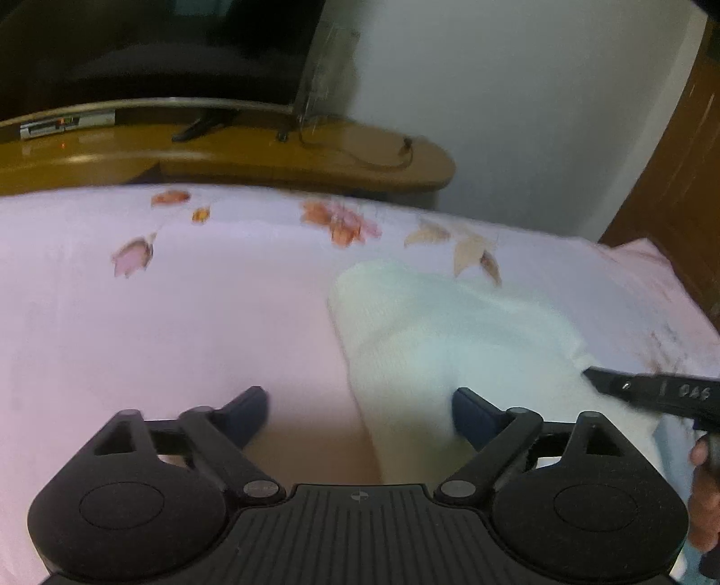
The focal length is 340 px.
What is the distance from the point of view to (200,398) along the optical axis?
0.14 m

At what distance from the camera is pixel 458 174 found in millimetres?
1069

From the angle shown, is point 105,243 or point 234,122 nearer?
point 105,243

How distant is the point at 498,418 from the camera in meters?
0.10

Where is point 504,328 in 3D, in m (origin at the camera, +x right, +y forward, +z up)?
(0.095, 0.214, -0.009)

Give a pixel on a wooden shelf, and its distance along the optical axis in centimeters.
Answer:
(315, 158), 57.6 centimeters

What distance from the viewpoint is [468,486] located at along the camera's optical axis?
2.51 inches

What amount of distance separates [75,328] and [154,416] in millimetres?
75

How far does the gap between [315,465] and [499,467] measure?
0.308ft

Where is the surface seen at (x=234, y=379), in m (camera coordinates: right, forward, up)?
(-0.063, 0.156, -0.032)

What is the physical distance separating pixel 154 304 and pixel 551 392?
0.25 metres

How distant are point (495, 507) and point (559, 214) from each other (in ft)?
5.33

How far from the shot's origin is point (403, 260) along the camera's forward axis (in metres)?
0.28

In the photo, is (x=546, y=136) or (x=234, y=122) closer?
(x=234, y=122)

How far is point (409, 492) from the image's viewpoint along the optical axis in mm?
63

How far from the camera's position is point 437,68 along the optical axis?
0.78 meters

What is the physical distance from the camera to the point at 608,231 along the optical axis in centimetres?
135.6

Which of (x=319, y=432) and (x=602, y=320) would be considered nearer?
(x=319, y=432)

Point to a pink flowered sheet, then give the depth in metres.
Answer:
[180, 324], 0.165 metres

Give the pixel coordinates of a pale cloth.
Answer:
[432, 333]
